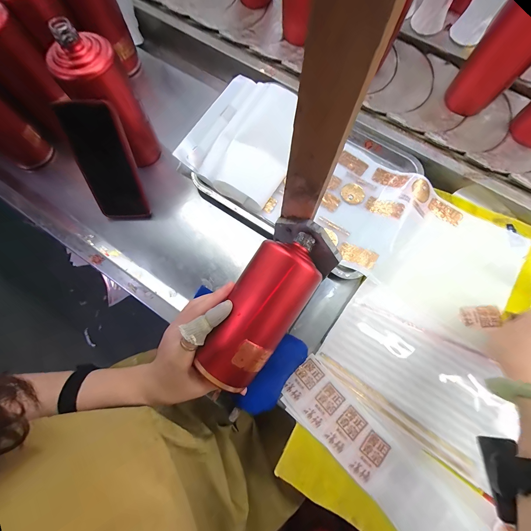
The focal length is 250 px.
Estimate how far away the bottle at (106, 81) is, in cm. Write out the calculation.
Endpoints: (49, 21), (160, 154)
Actual size ≈ 26.1 cm
Size in the image = √((160 - 49)² + (154 - 21)²) = 173 px
Depth = focal length · actual size / size in the image = 250 · 26.1 / 173 = 37.7 cm
